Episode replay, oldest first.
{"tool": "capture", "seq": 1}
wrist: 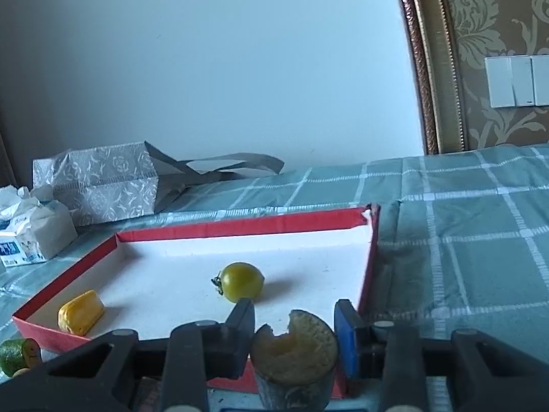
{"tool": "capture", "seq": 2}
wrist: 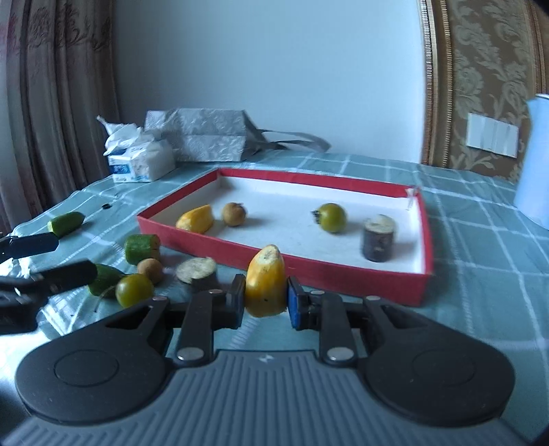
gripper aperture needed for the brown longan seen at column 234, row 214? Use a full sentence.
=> For the brown longan seen at column 234, row 214, the width is 30 mm.
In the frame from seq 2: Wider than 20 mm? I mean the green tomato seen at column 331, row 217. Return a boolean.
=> True
